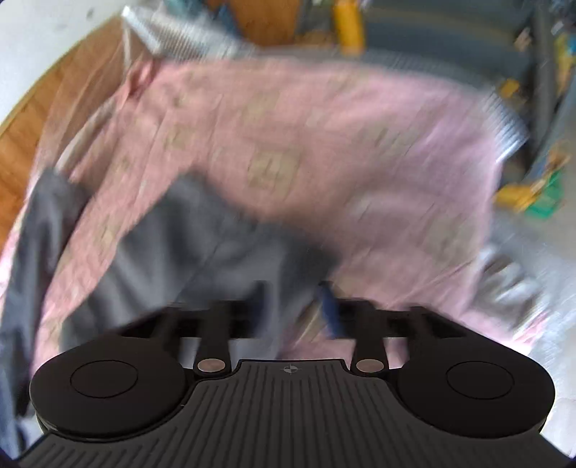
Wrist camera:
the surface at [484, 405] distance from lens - 3.9 centimetres
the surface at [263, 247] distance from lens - 21.0 centimetres
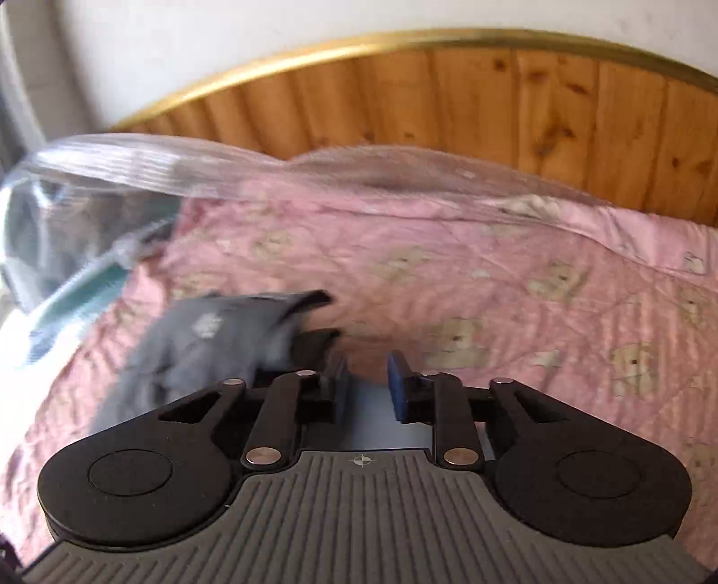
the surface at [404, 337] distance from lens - 33.1 centimetres
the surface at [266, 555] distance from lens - 3.7 centimetres
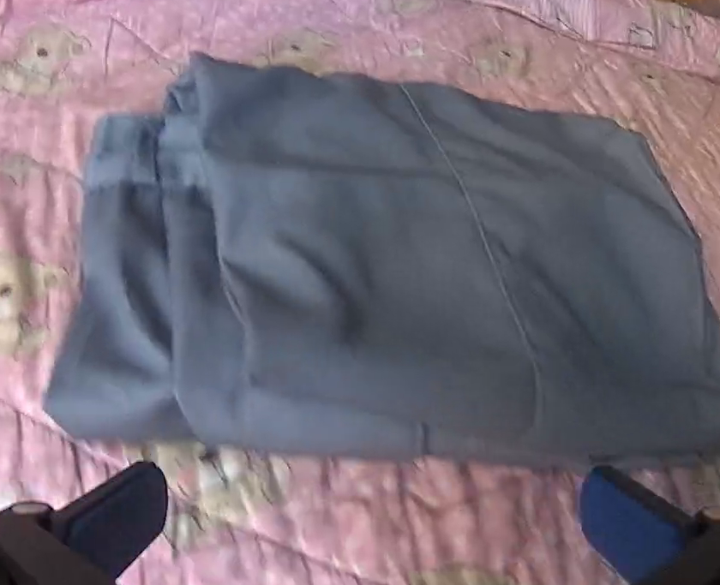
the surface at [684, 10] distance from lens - 56.9 centimetres
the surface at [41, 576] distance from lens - 7.0 centimetres
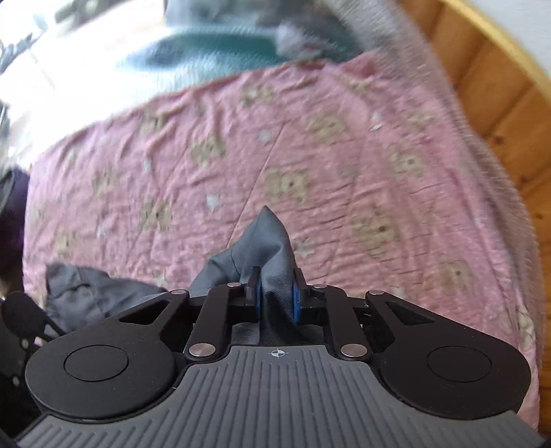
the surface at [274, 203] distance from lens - 33.5 centimetres
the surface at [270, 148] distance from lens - 37.0 centimetres
